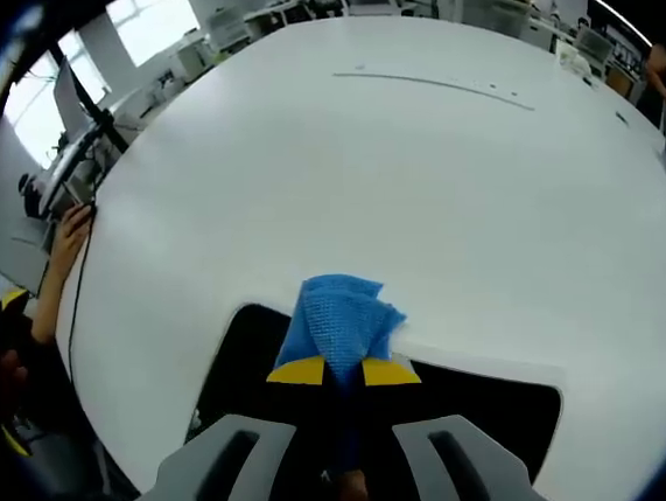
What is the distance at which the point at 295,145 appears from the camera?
226 millimetres

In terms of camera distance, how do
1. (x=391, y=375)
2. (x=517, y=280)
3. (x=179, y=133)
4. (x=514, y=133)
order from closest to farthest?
(x=391, y=375) → (x=517, y=280) → (x=514, y=133) → (x=179, y=133)

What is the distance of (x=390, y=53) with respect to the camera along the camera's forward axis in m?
0.32

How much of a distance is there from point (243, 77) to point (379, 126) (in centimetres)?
35.2

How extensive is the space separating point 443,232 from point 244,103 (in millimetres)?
332

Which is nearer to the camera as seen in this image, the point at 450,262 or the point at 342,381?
the point at 342,381

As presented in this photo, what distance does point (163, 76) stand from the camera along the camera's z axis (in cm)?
273.2

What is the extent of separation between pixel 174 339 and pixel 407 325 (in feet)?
0.56

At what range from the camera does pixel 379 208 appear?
0.17 meters

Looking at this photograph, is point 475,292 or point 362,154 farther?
point 362,154

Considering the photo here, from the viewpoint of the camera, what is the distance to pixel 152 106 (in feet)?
9.72

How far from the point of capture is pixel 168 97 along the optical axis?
9.531 feet

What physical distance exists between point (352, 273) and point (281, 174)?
115 mm

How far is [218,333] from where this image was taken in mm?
152

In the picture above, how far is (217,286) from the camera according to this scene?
6.67 inches

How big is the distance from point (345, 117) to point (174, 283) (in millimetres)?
234

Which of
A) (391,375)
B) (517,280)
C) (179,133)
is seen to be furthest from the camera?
(179,133)

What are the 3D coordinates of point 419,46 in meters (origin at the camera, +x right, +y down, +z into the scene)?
(0.169, -0.399, 0.335)

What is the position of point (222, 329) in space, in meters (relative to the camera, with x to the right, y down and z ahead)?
(-0.077, 0.055, 0.153)

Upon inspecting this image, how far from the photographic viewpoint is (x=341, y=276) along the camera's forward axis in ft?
0.39

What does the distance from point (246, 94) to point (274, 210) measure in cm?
27.5

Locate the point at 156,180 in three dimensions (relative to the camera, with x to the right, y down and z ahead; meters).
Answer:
(-0.240, -0.095, 0.263)

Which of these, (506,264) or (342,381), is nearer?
(342,381)
